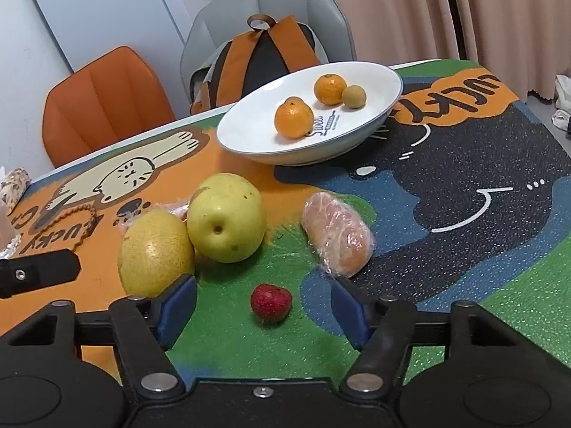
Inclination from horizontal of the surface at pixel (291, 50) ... 41 deg
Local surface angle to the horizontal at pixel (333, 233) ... 22 deg
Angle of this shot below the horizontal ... 38 deg
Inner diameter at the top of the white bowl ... 19.3 cm
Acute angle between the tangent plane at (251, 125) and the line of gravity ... 53 deg
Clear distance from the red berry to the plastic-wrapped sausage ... 2.9 cm
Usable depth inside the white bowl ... 3.5 cm
